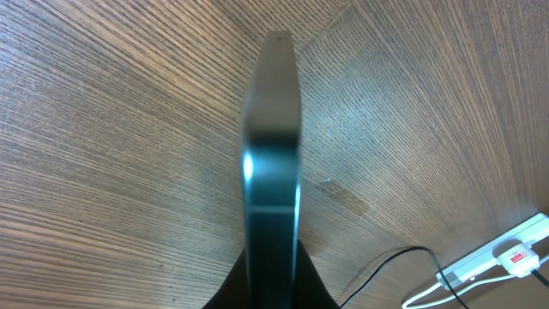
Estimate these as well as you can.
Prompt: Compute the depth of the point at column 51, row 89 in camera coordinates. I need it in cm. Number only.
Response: 13.6

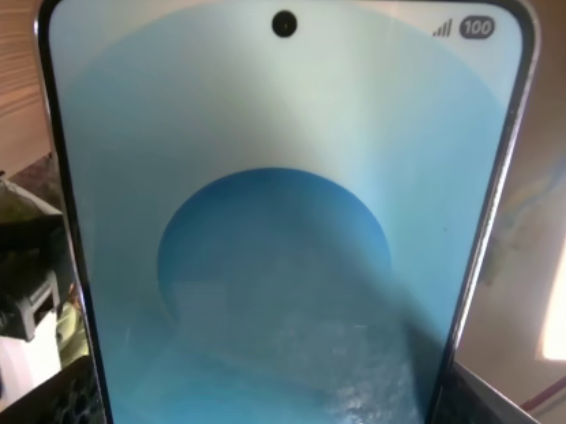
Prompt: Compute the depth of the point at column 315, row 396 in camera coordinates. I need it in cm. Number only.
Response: 8.9

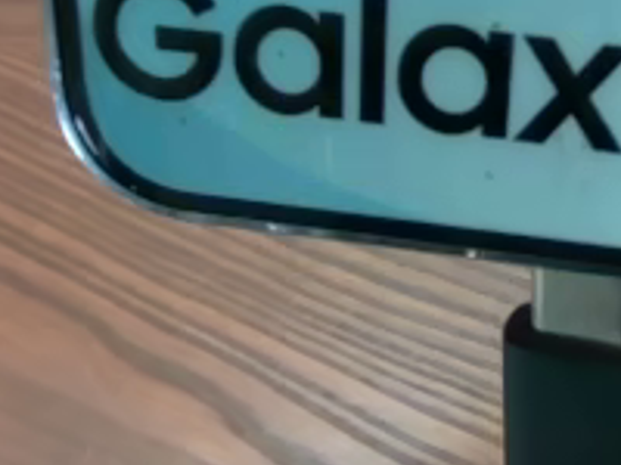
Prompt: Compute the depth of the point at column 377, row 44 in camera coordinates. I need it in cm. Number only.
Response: 6.2

